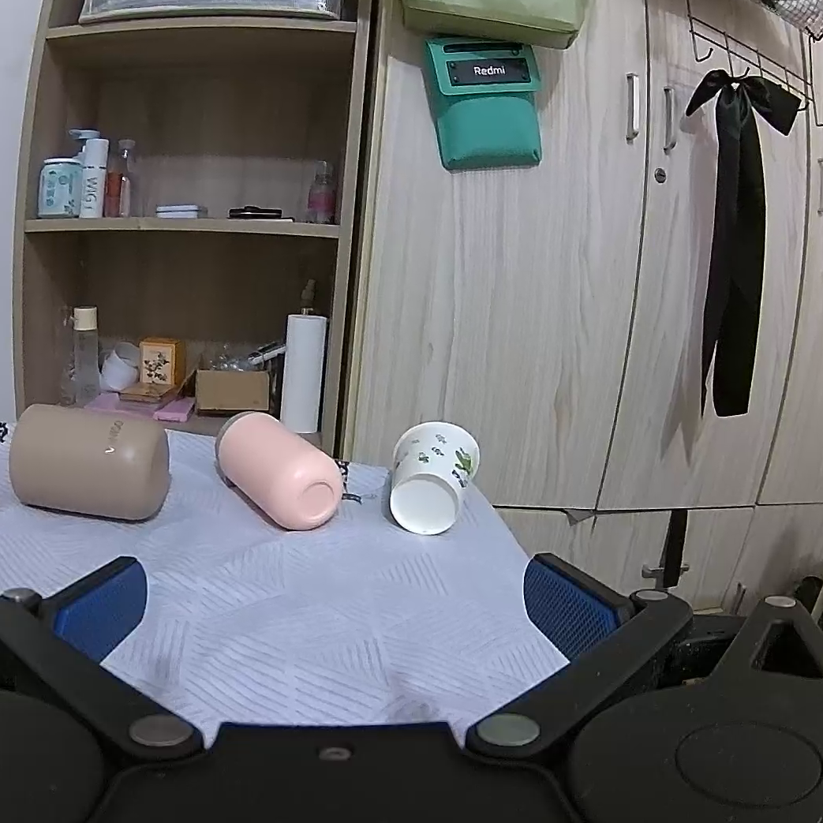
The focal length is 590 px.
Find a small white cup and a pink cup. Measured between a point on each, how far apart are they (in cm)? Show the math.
Small white cup: pixel (430, 479), depth ≈ 41.5 cm
Pink cup: pixel (278, 479), depth ≈ 39.6 cm
Offset across the image ≈ 10.6 cm
Depth offset = 41.5 − 39.6 = 1.9 cm
Total distance = √(offset across the image² + depth offset²) = √(10.6² + 1.9²) = 10.8 cm
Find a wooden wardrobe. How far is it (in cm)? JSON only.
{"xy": [617, 278], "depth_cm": 71.8}
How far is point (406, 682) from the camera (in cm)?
26.1
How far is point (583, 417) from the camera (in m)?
0.78
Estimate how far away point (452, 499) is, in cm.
41.7
